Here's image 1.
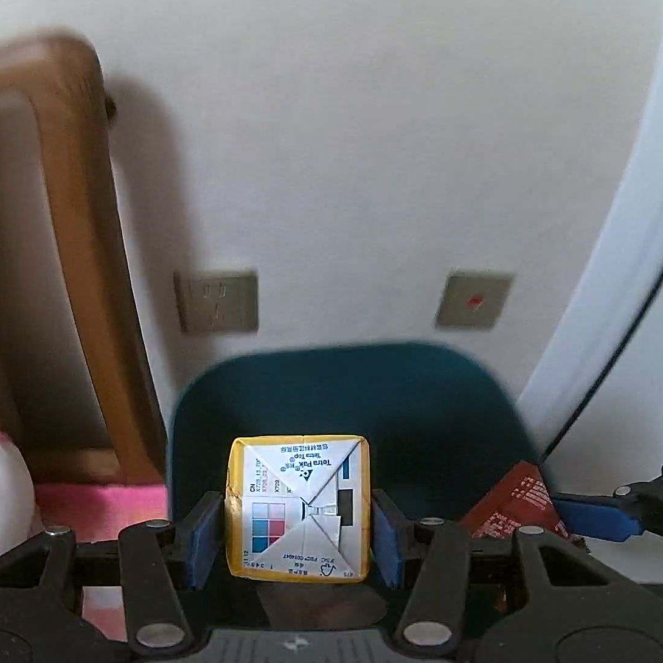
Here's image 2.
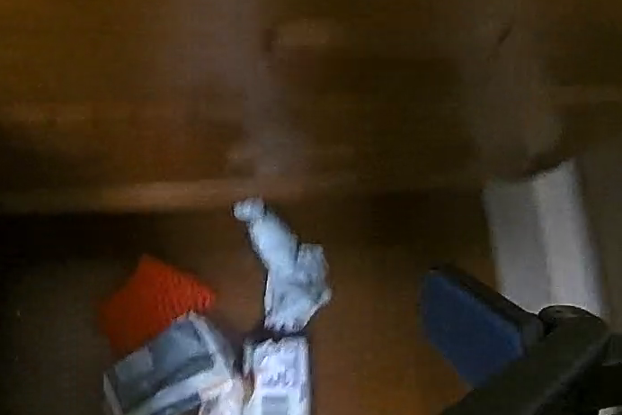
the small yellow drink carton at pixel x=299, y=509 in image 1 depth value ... 12.1 centimeters
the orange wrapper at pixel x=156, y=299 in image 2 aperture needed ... 6.0 centimeters
